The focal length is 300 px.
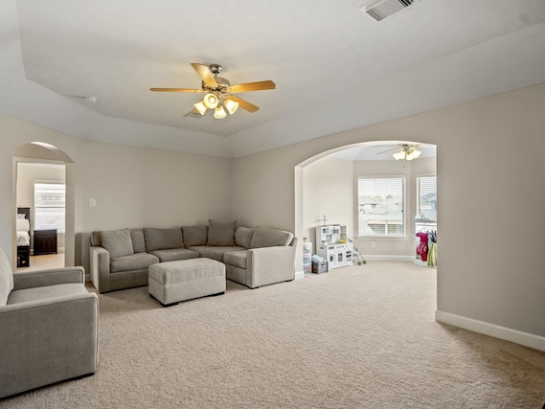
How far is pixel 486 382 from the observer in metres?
2.39

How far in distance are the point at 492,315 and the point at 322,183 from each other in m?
4.14

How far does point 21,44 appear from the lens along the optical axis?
8.93 feet

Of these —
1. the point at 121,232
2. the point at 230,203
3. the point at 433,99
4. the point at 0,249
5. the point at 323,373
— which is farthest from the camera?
the point at 230,203

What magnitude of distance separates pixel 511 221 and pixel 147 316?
410 cm

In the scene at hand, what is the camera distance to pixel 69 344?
2.27m

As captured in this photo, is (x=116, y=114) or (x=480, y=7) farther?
(x=116, y=114)

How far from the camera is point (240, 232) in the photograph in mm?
6235

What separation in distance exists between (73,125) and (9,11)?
2784mm

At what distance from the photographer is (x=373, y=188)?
7566mm

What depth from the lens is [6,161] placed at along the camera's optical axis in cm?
387

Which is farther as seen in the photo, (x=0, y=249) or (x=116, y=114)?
(x=116, y=114)

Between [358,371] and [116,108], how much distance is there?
185 inches

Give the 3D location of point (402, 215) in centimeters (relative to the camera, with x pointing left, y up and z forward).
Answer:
(-312, -28, 737)

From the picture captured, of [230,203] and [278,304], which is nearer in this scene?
[278,304]

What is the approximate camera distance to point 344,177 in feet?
24.2

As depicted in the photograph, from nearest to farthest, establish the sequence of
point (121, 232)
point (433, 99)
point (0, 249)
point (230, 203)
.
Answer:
point (0, 249), point (433, 99), point (121, 232), point (230, 203)

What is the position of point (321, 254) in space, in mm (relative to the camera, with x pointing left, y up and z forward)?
(-1014, -1041, 6359)

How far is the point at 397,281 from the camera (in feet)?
17.7

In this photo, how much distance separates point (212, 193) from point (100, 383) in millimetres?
4934

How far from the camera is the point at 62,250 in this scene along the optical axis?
839 centimetres

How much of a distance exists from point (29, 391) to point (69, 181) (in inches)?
157

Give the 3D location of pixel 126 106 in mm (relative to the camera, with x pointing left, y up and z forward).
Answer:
(2208, 1480, 4505)
